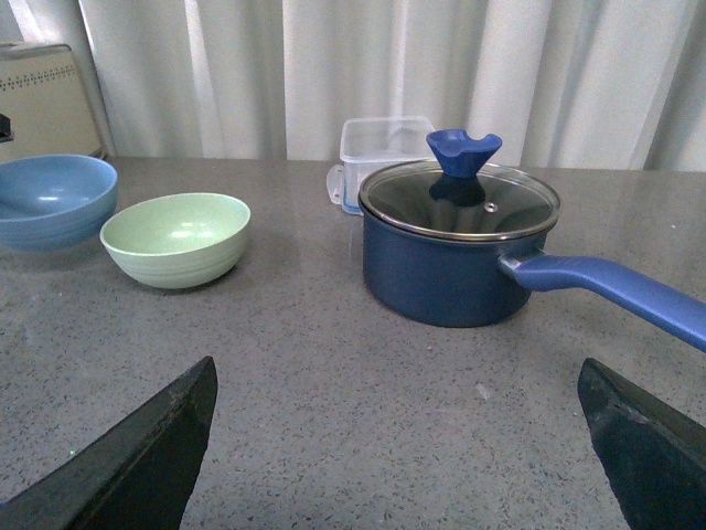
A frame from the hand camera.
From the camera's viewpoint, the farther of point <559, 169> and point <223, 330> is point <559, 169>.
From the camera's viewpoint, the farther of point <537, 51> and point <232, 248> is point <537, 51>.
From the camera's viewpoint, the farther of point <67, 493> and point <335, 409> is point <335, 409>.
